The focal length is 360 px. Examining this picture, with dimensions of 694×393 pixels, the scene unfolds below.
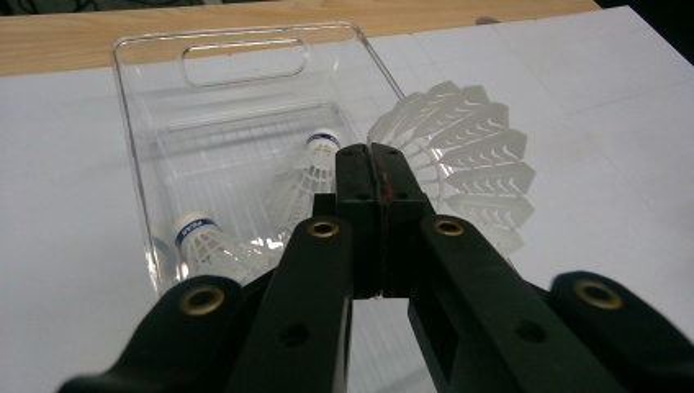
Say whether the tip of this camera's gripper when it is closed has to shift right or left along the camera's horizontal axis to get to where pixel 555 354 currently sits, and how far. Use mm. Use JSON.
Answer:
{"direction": "right", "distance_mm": 24}

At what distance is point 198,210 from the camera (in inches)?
9.39

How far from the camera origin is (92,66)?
0.989 feet

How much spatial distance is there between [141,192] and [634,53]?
60.8 cm

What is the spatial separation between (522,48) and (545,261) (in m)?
0.279

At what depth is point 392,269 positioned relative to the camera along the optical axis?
91 millimetres

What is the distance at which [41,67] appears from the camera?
0.955ft

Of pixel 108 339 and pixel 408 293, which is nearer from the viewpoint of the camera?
pixel 408 293

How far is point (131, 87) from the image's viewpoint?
0.912ft

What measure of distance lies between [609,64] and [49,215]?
1.962 feet

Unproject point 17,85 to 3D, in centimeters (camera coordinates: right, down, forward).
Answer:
(-23.9, -8.0, 25.6)

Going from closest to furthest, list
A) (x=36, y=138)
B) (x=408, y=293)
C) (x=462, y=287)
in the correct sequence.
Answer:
(x=462, y=287), (x=408, y=293), (x=36, y=138)

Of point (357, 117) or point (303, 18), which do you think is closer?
point (357, 117)

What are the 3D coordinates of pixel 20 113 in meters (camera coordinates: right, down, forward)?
(-0.228, -0.058, 0.246)

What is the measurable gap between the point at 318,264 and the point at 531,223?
27.6 cm

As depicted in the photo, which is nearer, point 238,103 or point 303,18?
point 238,103

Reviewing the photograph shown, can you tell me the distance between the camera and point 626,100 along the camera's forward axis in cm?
41.9

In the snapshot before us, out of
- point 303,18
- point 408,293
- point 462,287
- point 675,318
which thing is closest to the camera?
point 462,287

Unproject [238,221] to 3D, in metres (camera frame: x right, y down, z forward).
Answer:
(-0.074, 0.017, 0.240)

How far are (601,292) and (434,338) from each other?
0.107 feet

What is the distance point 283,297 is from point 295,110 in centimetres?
25.9

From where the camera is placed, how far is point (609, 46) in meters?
0.473

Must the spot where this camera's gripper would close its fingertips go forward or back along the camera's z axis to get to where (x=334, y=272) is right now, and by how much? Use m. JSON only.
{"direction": "back", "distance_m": 0.041}

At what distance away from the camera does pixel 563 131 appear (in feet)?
1.195

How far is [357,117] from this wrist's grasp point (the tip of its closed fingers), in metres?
0.215

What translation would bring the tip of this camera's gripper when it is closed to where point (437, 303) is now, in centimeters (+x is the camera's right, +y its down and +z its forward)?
(1.4, 2.7, -3.3)

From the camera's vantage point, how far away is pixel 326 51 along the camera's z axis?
1.140 feet
